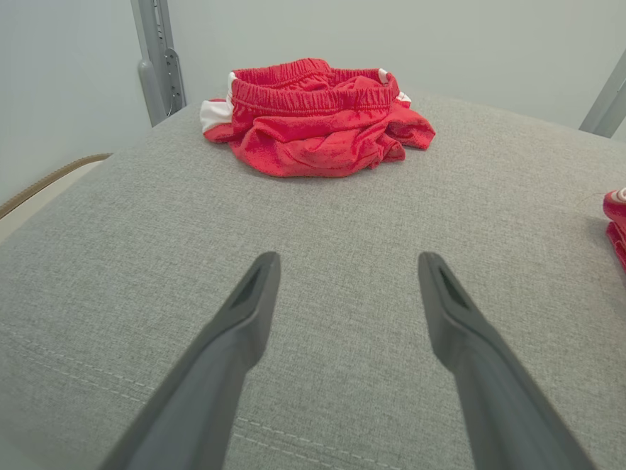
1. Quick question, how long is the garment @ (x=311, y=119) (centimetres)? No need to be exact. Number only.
20
